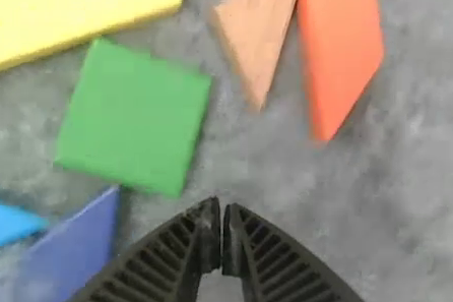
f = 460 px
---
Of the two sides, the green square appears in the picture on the left.
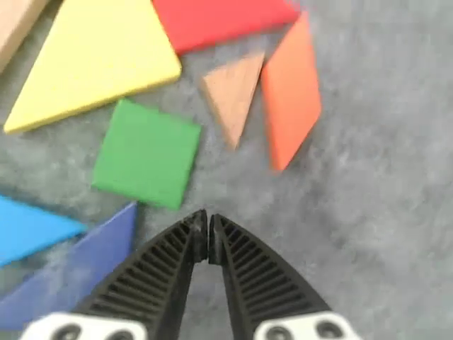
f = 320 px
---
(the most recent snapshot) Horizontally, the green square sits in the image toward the left.
